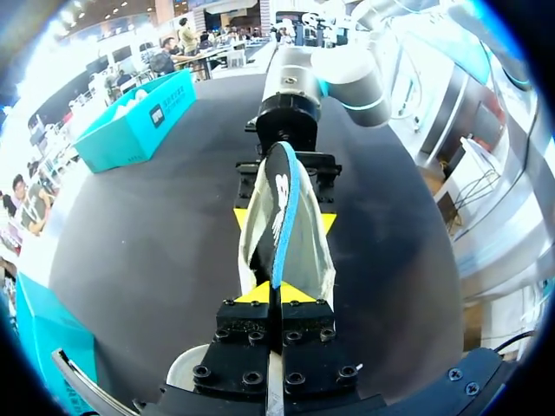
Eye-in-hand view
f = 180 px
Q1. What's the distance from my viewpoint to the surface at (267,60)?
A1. About 2321 mm.

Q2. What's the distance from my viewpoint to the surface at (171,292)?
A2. About 203 mm.

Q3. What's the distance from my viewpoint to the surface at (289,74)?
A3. About 227 mm.

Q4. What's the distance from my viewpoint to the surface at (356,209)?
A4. About 270 mm.

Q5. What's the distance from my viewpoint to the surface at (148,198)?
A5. About 292 mm.

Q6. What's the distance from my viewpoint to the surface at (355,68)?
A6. About 198 mm.

